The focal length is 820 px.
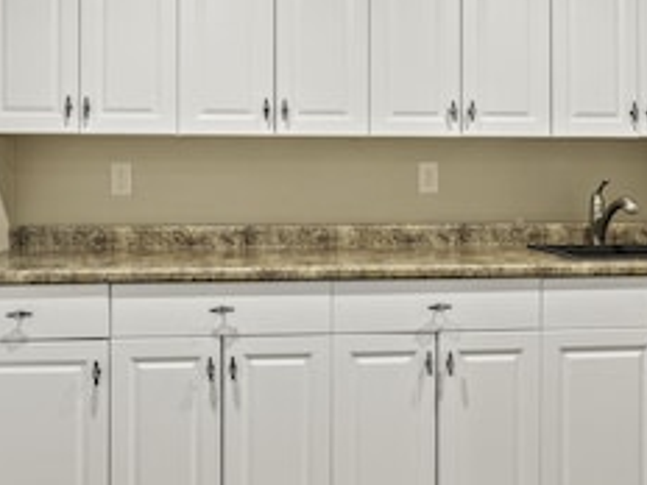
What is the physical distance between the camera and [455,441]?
2.57 metres

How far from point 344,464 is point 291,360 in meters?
0.35

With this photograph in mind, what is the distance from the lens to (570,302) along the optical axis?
101 inches

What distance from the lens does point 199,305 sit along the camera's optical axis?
8.12 feet

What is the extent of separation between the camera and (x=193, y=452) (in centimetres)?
251

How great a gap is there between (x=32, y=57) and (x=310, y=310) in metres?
1.25

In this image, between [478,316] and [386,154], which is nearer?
[478,316]

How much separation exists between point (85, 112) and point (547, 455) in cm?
186

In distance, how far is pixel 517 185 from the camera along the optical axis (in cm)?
320

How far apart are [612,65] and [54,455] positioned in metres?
2.25

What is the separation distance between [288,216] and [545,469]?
127 cm

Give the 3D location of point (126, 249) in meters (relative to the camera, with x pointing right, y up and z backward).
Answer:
(-0.72, -0.01, -3.05)

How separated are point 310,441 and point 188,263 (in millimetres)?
687

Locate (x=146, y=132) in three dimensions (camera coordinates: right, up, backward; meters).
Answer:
(-0.60, 0.38, -2.77)

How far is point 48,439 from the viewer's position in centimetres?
246

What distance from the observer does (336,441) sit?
2.55m

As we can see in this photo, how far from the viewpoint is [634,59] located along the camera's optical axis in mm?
2883

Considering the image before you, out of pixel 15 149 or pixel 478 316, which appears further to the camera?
pixel 15 149

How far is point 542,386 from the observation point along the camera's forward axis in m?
2.58

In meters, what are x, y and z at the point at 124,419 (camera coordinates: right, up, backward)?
(-0.58, -0.51, -2.48)

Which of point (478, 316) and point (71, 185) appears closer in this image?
point (478, 316)
